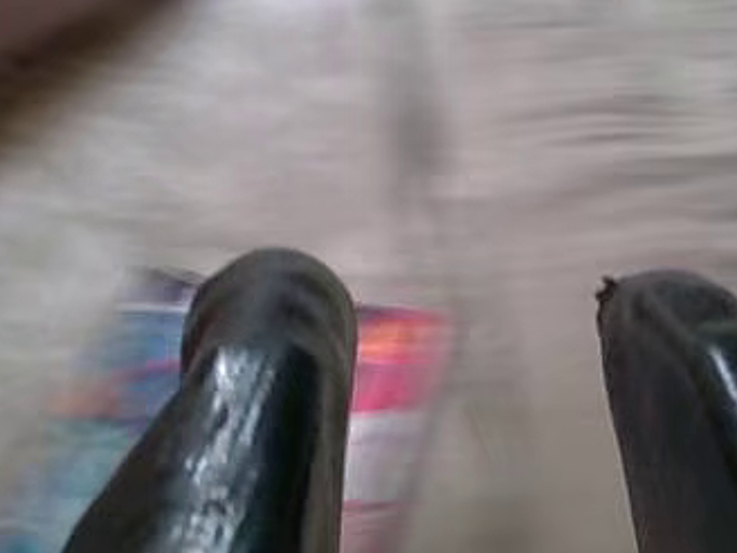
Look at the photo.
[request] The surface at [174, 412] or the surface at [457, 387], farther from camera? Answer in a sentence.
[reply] Measured from the camera, the farther of the surface at [174, 412] and the surface at [457, 387] is the surface at [457, 387].
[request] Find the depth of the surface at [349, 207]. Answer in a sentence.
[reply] As far as I can tell, the surface at [349, 207] is 42.8 cm from the camera.
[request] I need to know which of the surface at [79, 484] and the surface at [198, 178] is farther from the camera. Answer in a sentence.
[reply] Between the surface at [79, 484] and the surface at [198, 178], the object deeper in the scene is the surface at [198, 178].
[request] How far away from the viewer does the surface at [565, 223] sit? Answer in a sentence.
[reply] From the lens, the surface at [565, 223] is about 40.1 cm away.
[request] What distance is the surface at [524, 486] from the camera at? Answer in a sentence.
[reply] From the viewpoint of this photo, the surface at [524, 486] is 31.5 cm away.
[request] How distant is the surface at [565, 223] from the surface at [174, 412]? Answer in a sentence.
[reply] Measured in 3D, the distance from the surface at [174, 412] to the surface at [565, 223] is 34.9 cm.
